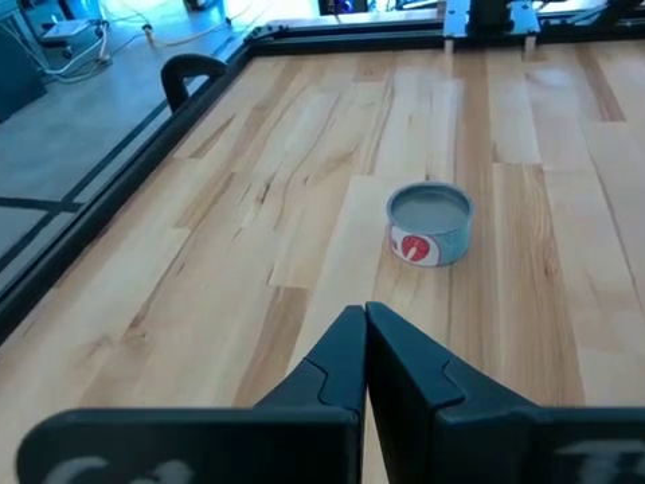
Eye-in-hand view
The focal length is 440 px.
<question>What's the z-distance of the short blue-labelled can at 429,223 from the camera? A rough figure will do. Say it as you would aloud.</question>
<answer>one foot</answer>
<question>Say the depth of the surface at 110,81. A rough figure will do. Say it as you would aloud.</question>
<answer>ten feet</answer>
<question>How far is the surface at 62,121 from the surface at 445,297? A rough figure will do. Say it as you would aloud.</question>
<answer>ten feet</answer>
